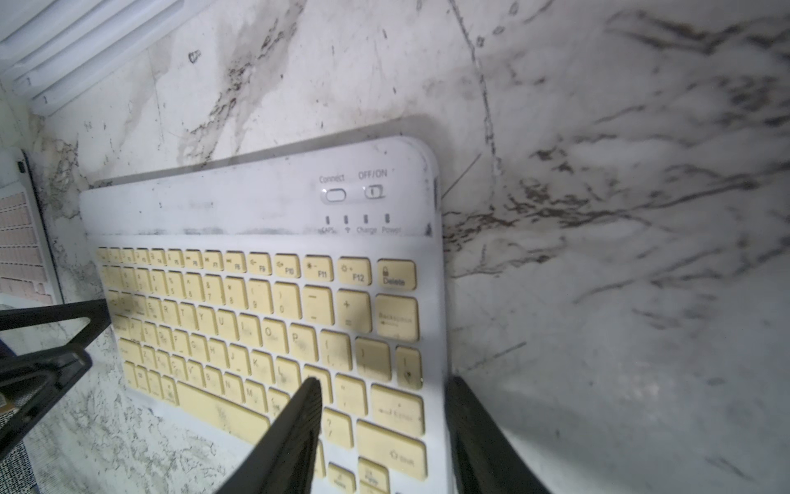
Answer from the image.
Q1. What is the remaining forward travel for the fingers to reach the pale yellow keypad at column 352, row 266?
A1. 2.2 cm

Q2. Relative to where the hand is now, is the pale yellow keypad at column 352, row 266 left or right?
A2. left

